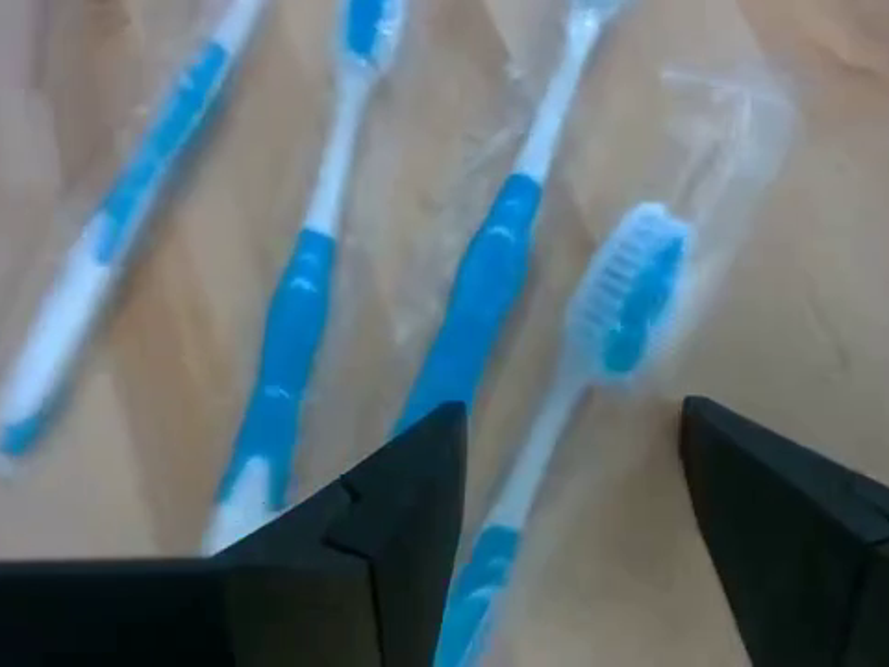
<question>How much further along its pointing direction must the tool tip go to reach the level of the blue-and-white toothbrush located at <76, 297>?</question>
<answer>4.4cm</answer>
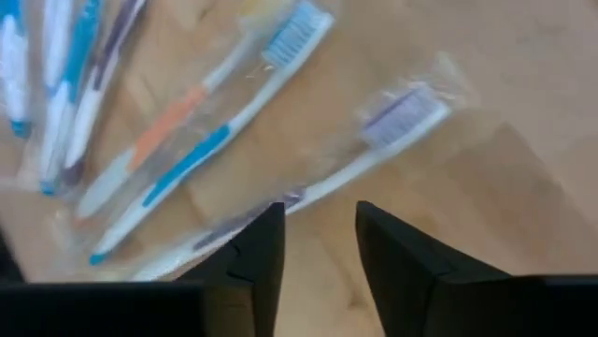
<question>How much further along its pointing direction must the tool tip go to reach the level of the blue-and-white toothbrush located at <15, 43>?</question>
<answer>10.1cm</answer>
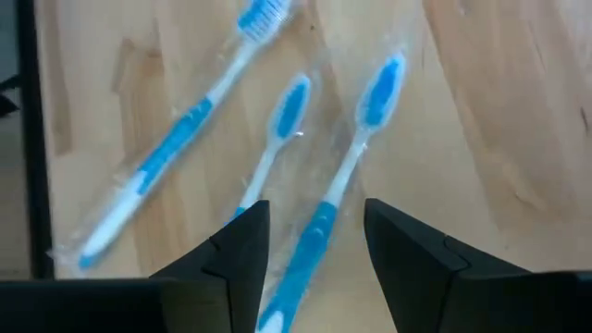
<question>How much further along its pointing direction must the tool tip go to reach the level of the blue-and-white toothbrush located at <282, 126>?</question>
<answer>3.4cm</answer>
